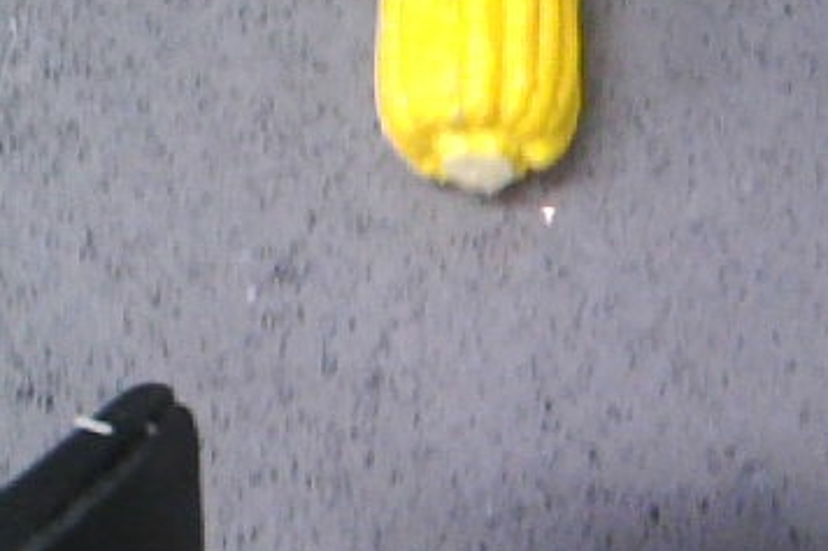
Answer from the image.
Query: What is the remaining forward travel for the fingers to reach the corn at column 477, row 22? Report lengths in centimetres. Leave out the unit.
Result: 16.5
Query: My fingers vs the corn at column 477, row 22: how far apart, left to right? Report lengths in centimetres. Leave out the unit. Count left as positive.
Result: 1.3
